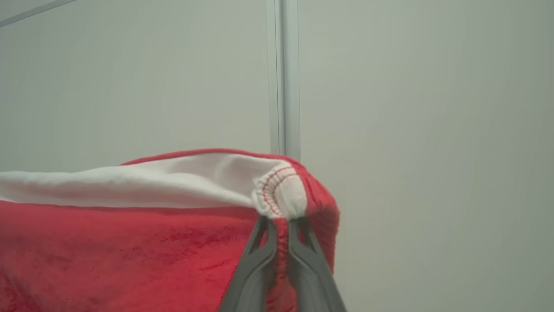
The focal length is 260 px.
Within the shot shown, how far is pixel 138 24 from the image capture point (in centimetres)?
68.0

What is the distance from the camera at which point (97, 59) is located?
0.717m

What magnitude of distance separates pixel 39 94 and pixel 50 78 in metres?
0.064

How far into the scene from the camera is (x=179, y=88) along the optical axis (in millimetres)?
638

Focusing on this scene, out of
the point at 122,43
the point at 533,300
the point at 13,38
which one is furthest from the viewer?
the point at 13,38

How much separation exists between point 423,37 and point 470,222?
1.095 ft

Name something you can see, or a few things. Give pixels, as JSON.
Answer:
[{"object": "garment", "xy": [101, 252]}]

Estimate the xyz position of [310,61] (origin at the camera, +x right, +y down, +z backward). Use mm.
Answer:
(67, -184, -537)

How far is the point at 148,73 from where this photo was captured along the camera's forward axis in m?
0.666

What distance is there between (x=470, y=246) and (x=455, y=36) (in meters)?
0.364

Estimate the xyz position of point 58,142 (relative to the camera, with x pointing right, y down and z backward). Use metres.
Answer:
(-0.639, -0.040, -0.754)

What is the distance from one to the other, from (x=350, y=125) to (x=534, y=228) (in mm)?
351

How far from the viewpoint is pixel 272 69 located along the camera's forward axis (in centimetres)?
57.0

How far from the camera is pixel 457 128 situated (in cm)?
44.7

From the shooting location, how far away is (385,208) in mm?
473

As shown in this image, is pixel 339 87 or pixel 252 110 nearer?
pixel 339 87

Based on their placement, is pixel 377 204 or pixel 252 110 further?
pixel 252 110

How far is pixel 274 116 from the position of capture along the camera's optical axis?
1.850ft
